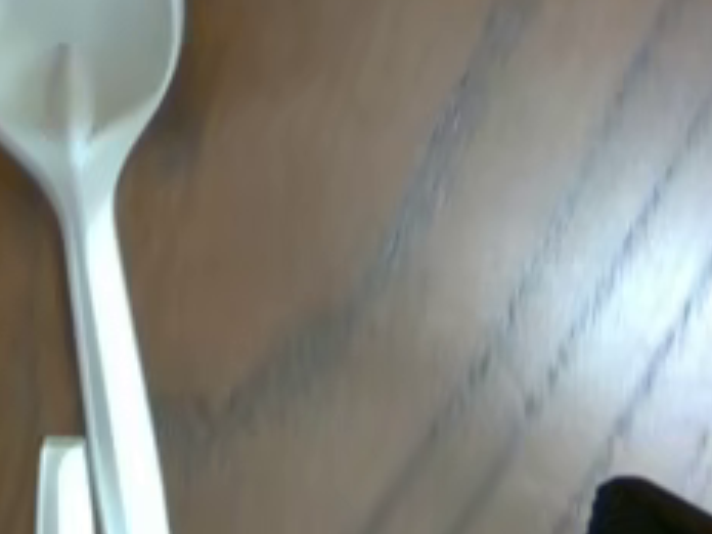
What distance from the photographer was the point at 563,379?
18.2cm

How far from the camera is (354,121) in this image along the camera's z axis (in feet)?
0.53

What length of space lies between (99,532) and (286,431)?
39mm

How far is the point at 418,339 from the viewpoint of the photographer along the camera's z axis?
176 mm

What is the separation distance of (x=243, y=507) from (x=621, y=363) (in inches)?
2.71

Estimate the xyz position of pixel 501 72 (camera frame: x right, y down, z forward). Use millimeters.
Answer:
(22, -31, 163)

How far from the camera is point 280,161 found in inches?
6.37

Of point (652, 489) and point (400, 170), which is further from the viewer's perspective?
point (400, 170)

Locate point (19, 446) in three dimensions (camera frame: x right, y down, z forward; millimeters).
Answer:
(-59, 32, 172)

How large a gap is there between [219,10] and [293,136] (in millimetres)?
23

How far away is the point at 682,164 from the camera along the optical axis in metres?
0.17

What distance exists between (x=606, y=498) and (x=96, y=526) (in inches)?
4.18

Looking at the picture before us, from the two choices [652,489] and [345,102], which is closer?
[652,489]

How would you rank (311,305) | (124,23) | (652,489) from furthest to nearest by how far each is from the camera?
1. (311,305)
2. (124,23)
3. (652,489)

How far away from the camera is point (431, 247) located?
170 millimetres

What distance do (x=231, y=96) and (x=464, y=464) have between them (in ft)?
0.25

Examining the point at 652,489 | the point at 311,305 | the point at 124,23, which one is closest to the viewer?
the point at 652,489

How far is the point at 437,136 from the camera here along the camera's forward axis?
0.16 metres

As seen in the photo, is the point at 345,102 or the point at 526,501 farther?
the point at 526,501

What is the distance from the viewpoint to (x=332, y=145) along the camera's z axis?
162 mm

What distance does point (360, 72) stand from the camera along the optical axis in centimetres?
15.9

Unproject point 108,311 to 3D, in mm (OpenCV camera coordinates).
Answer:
(-42, 8, 165)

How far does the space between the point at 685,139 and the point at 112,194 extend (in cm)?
9.1
